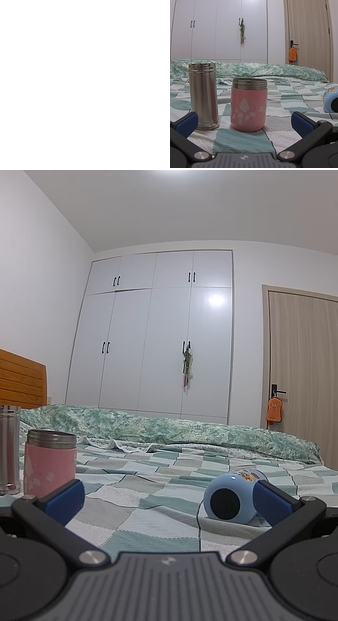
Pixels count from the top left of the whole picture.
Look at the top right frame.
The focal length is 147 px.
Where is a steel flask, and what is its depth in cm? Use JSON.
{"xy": [203, 96], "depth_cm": 30.6}
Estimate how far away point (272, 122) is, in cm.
36.0
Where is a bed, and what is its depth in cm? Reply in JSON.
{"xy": [285, 95], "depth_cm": 67.4}
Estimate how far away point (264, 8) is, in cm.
235.4
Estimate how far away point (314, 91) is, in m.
0.80
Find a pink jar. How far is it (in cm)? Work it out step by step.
Pixel: (249, 107)
Opposite edges: (230, 104), (266, 105)
Span in the image = sqrt((266 - 230)**2 + (105 - 104)**2) = 36 px
Physical span ~ 7.9 cm
Depth = focal length * physical span / span in the image = 147 * 7.9 / 36 = 32.3 cm
